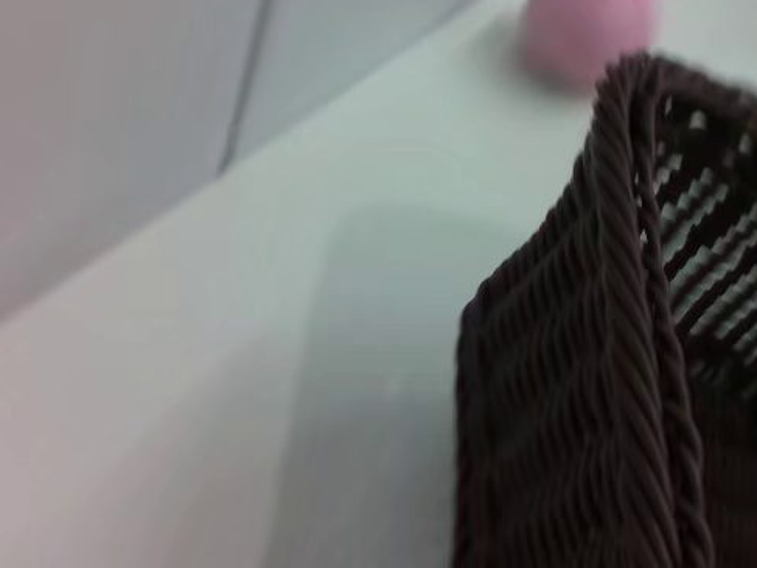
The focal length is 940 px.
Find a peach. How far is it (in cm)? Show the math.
Location: (591, 14)
Edge pixels: (518, 26), (655, 26)
Span in the image = 655 - 518 = 137 px
Actual span ≈ 6.6 cm
Distance from the camera = focal length · actual span / span in the image = 940 · 6.6 / 137 = 45.3 cm
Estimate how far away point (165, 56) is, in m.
0.295
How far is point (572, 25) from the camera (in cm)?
45.1
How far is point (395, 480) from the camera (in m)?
0.321
